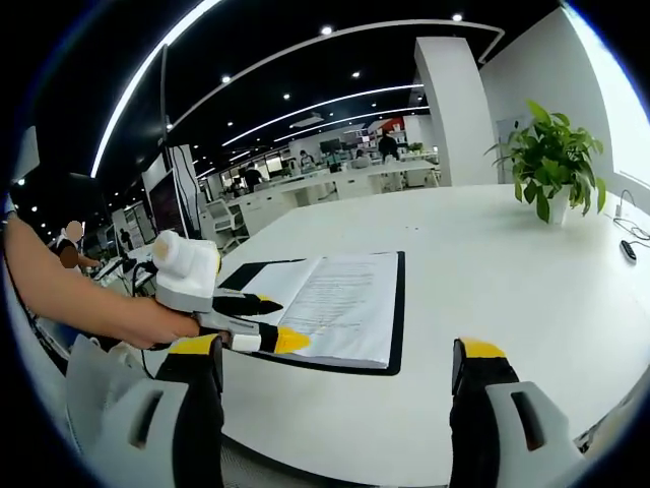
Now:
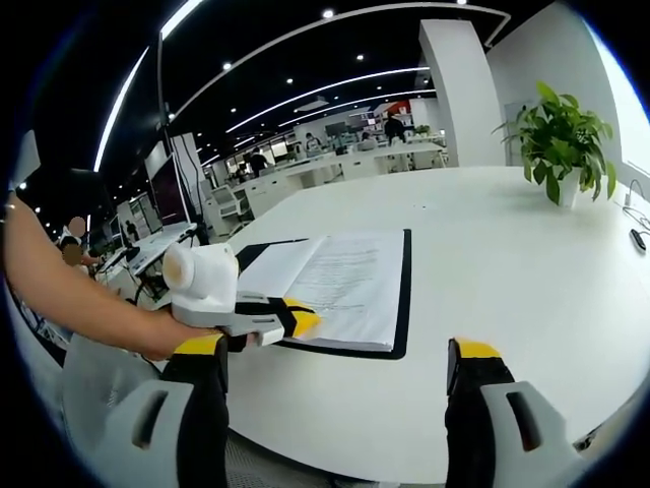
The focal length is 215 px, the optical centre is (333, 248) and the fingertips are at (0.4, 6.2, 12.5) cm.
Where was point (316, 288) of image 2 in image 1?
[313, 306]
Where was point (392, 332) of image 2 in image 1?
[387, 350]
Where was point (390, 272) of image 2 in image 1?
[385, 294]
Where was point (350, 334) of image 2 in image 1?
[348, 352]
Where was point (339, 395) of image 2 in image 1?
[339, 409]
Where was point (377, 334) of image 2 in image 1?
[373, 351]
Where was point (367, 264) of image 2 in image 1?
[362, 286]
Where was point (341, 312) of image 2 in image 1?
[338, 330]
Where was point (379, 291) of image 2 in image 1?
[374, 311]
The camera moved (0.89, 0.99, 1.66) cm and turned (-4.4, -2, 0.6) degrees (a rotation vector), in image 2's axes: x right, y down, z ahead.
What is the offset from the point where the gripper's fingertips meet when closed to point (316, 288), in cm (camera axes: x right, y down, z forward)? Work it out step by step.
Same point in image 1: (313, 306)
Lens distortion: small
With the camera's turn undone = (313, 306) rotated by (4.4, 2, -0.6) degrees = (321, 289)
Shift in x = 321 - 316 = 5 px, too small to triangulate
Depth ≈ 34.3 cm
Right of the camera = (x - centre x) · depth / focal length = (316 - 333) · 34.3 / 215 = -2.7 cm
Down from the camera = (y - centre y) · depth / focal length = (288 - 248) · 34.3 / 215 = 6.4 cm
Offset = (right, down, depth) - fingertips = (-2.7, 6.4, 34.3) - (0.4, 6.2, 12.5) = (-3.1, 0.2, 21.8) cm
Would the fingertips close on that exact spot? no
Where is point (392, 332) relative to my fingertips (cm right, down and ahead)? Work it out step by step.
Same point in image 1: (387, 350)
Lens distortion: small
With the camera's turn undone = (387, 350) rotated by (4.4, 2, -0.6) degrees = (394, 331)
Shift in x = 394 - 392 = 2 px, too small to triangulate
Depth ≈ 22.7 cm
Right of the camera ≈ 6.8 cm
Down from the camera ≈ 9.7 cm
Offset = (right, down, depth) - fingertips = (6.8, 9.7, 22.7) - (0.4, 6.2, 12.5) = (6.4, 3.5, 10.2) cm
Would the fingertips close on that exact spot? no
